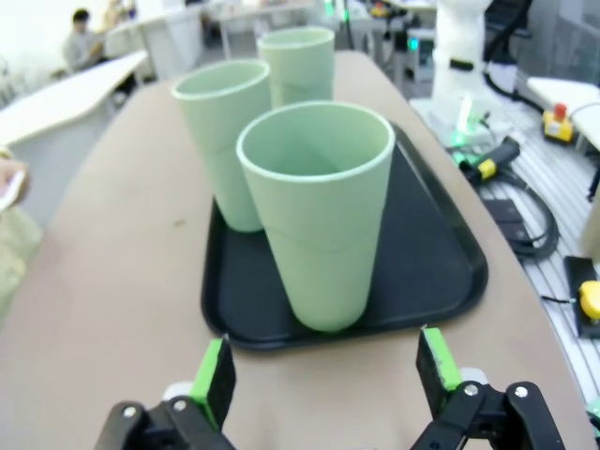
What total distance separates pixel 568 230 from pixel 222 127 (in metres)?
0.611

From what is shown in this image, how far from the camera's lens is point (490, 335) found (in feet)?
0.814

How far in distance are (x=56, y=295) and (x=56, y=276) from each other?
34 millimetres

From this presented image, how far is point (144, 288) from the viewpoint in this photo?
32.4 cm

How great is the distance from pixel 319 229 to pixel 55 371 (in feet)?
0.986

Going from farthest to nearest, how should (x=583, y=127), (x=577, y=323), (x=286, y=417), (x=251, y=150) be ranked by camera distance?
(x=583, y=127) → (x=577, y=323) → (x=286, y=417) → (x=251, y=150)

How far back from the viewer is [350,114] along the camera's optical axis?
203 mm

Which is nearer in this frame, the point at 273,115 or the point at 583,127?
the point at 273,115

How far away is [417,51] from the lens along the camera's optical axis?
8.091 feet

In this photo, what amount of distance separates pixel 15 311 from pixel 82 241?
135mm

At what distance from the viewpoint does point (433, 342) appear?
126 millimetres

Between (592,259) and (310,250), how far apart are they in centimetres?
53.7

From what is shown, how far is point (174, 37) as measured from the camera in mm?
2953

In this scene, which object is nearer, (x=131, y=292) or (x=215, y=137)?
(x=215, y=137)

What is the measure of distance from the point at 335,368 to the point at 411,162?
28.4 centimetres

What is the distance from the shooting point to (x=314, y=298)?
0.233 metres

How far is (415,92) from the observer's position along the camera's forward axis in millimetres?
2622

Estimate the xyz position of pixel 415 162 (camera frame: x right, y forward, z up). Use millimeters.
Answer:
(148, 414, 86)

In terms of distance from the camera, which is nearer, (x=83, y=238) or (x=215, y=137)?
(x=215, y=137)

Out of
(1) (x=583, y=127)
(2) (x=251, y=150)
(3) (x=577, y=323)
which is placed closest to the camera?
(2) (x=251, y=150)

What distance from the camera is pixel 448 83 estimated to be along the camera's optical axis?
66.0 cm

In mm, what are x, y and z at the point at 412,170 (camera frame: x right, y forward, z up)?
(142, 411, 76)

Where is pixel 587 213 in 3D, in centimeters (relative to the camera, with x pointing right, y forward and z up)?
(57.9, 51.2, 3.4)
